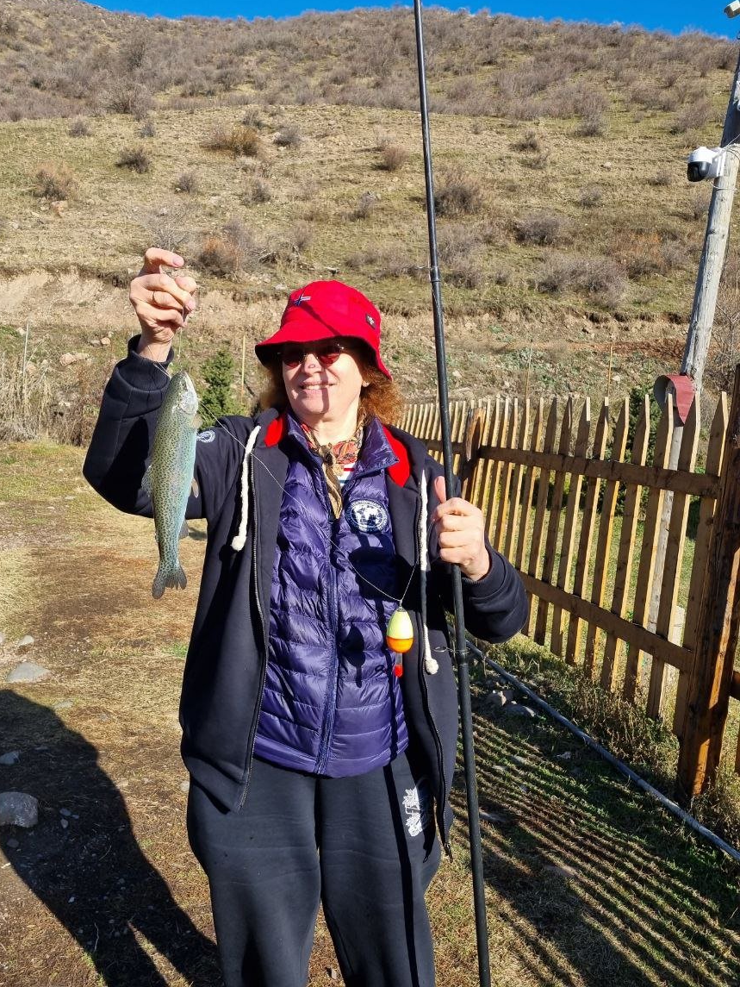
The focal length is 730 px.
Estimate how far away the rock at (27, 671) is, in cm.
504.3
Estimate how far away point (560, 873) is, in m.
3.28
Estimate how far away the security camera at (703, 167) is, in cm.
538.7
